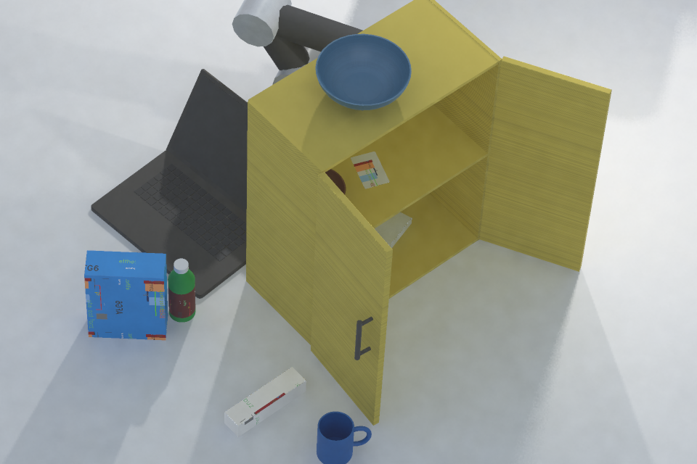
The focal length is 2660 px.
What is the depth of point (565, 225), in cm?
551.0
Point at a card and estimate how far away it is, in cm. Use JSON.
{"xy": [369, 170], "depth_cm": 538.4}
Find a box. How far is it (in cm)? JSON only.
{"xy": [265, 402], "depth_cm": 532.8}
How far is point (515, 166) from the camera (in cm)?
542.6
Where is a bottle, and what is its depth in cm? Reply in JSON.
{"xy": [181, 292], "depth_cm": 541.1}
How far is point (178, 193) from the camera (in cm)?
568.6
